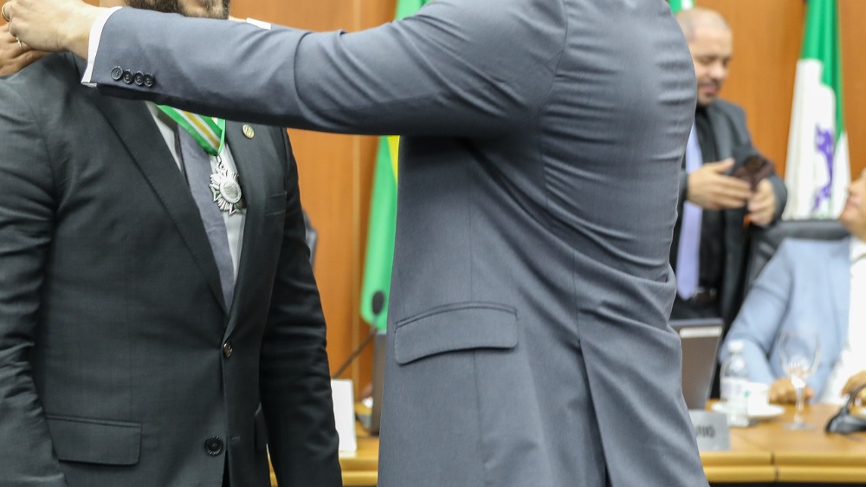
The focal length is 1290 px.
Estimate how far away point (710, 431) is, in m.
2.66
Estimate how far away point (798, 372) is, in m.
3.24
